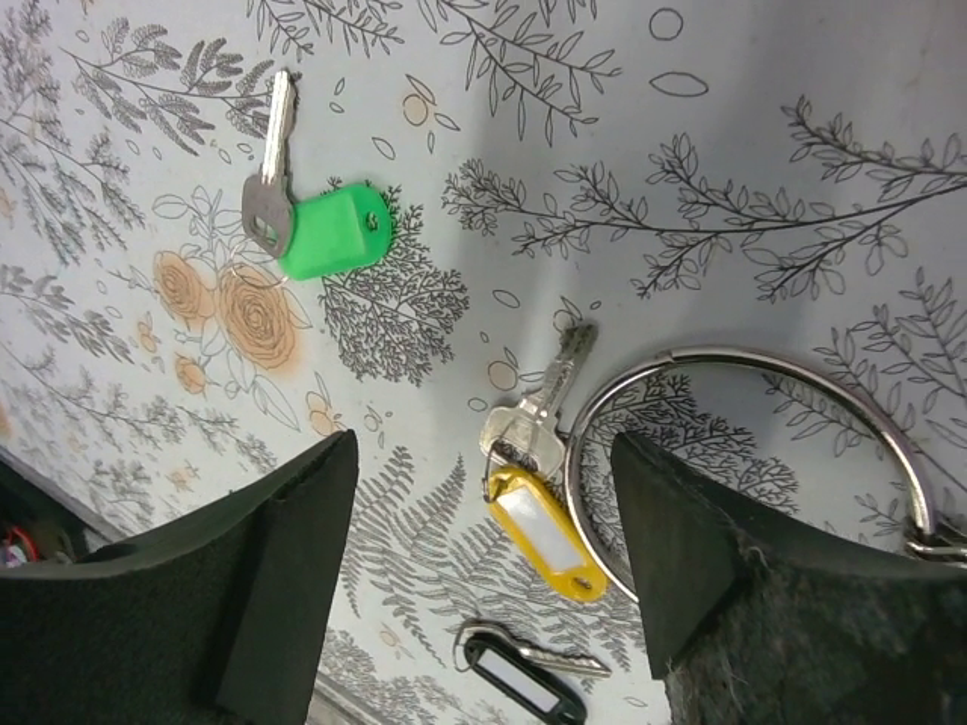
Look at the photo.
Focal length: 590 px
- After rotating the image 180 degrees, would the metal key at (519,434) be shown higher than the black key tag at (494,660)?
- No.
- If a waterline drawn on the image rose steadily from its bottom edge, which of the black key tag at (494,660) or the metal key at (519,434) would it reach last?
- The metal key.
